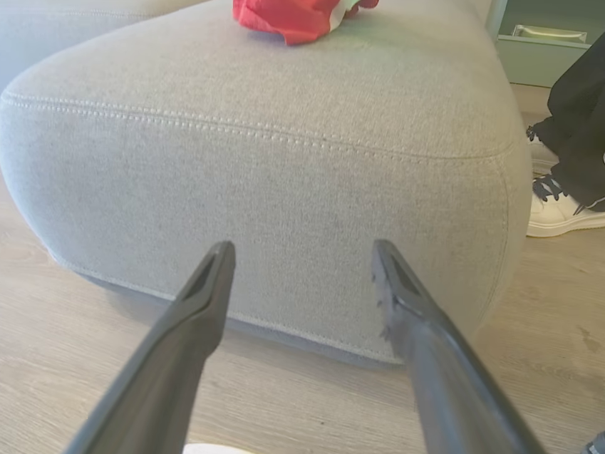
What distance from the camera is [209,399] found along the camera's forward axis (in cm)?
44.3

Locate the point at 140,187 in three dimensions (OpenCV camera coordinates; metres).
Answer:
(-0.146, -0.036, 0.318)

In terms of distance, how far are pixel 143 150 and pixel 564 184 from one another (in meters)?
0.733

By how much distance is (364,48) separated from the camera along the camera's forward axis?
0.326 metres

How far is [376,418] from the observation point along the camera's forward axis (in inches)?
16.80

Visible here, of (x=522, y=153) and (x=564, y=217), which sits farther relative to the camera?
(x=564, y=217)

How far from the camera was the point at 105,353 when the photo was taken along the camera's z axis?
0.488 meters

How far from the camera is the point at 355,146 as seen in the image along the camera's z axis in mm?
251

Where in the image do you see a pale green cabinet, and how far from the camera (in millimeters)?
[543, 27], 1350 millimeters

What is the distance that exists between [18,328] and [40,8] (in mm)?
657

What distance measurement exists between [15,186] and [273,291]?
0.304 m

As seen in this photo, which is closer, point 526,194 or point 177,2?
point 526,194

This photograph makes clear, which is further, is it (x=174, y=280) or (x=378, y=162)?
(x=174, y=280)

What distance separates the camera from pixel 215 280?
0.088 metres

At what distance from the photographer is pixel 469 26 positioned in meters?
0.447

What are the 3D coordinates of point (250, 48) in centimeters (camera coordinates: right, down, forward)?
(-5.0, -17.2, 32.9)

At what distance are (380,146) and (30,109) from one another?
1.076 ft

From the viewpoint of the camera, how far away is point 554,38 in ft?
4.266
